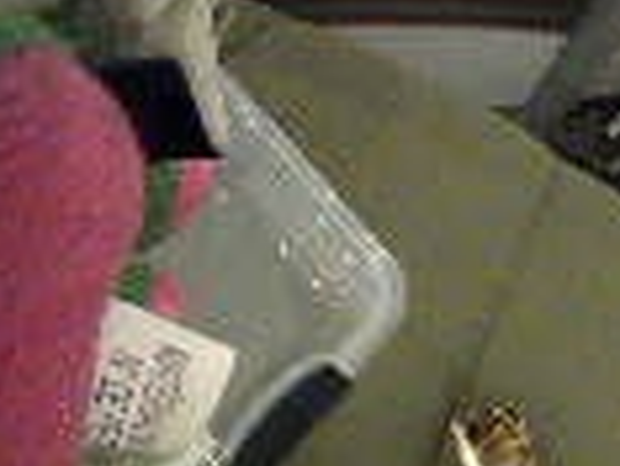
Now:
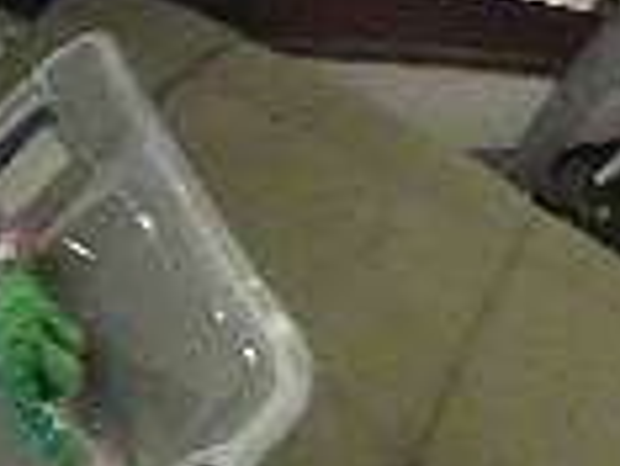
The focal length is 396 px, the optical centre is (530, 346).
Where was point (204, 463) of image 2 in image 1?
[323, 361]
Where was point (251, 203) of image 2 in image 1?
[311, 164]
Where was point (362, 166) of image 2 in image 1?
[407, 128]
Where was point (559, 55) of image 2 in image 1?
[566, 10]
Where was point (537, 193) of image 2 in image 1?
[556, 145]
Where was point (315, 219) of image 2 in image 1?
[370, 176]
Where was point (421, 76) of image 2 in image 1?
[428, 36]
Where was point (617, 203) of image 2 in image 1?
out of view
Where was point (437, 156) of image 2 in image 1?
[472, 116]
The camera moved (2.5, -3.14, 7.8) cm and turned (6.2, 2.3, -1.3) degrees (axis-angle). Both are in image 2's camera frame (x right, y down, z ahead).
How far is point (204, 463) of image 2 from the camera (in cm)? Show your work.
In image 1: (323, 361)
Lens distortion: too large to triangulate
Depth ≈ 17.9 cm
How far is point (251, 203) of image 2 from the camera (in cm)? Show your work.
In image 1: (311, 164)
Lens distortion: too large to triangulate
Depth ≈ 39.6 cm
